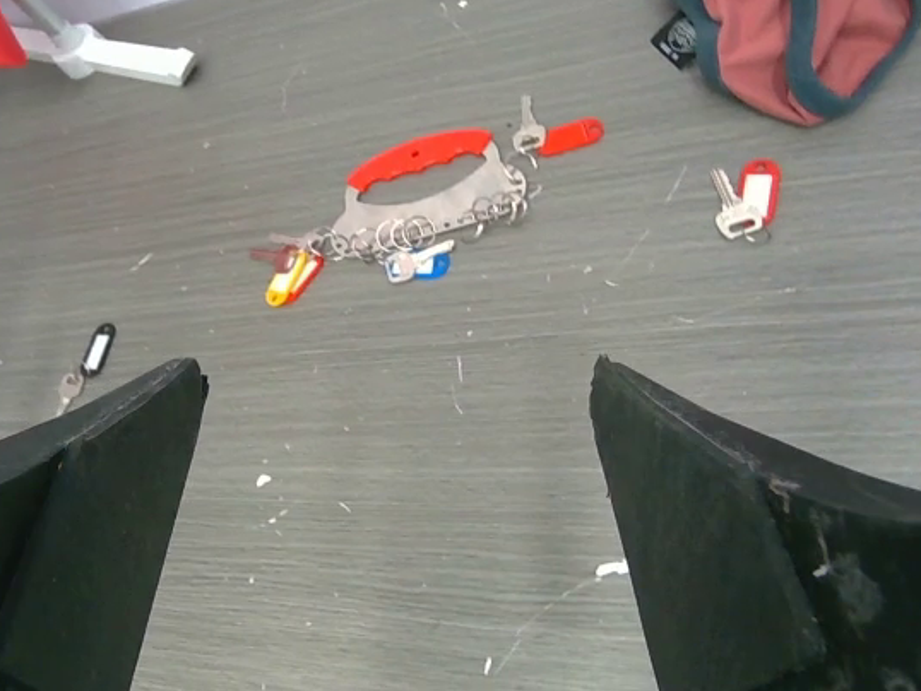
Input: If the gripper is at the image centre, which way, left or right, must it move in the image to reach the orange-headed key @ (283,257)?
Output: left
Input: From the camera's view, which way should the gripper move to get away from the orange-headed key @ (283,257): right or left?
Output: right
Input: To pan the camera from the long red-orange tag @ (572,135) toward the blue-headed key @ (425,265), which way should it turn, left or right?
Output: left
Input: If the blue-headed key @ (425,265) tows the long red-orange tag @ (572,135) behind it, which way is the pair heading in the image, right or left?
Output: left
